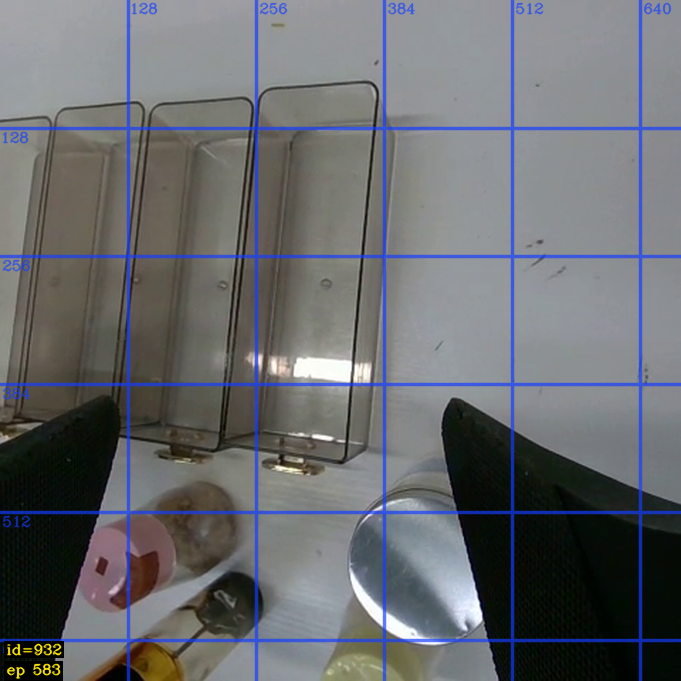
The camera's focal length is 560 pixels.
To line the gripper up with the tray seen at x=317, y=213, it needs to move 1.6cm right.
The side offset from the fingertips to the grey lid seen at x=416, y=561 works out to 5.0cm right.
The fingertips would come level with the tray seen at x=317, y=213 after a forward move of 24.0cm.
